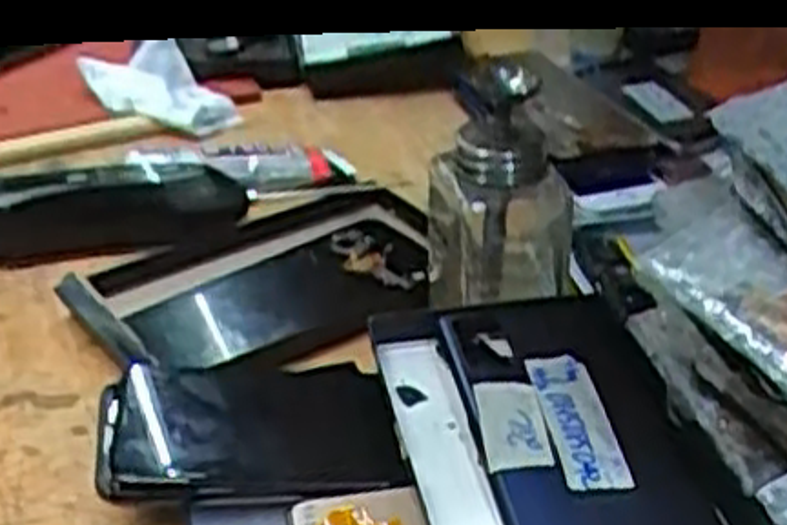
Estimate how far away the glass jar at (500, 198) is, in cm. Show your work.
Endpoints: (500, 57), (500, 302)
Actual size ≈ 10.5 cm
Size in pixels = 302 - 57 = 245 px
Focal length ≈ 1170 px
Depth = focal length * actual size / size in pixels = 1170 * 10.5 / 245 = 50.1 cm
